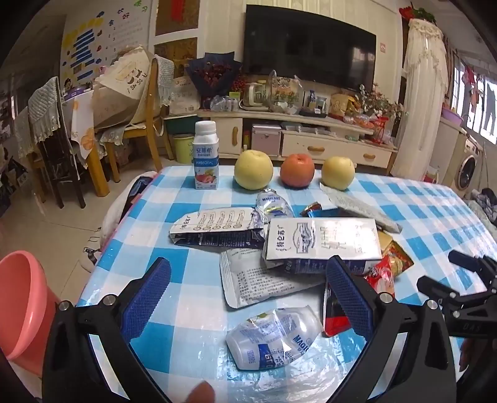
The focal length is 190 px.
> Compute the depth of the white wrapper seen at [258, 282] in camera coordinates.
Its depth is about 20 cm.
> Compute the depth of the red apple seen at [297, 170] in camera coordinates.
Its depth is about 38 cm.
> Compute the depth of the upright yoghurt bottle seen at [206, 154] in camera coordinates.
Its depth is about 34 cm.
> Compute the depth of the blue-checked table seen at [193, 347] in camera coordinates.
Its depth is about 14 cm.
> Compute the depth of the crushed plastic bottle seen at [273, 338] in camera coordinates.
Its depth is about 14 cm.
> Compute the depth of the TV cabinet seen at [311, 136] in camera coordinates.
Its depth is about 134 cm.
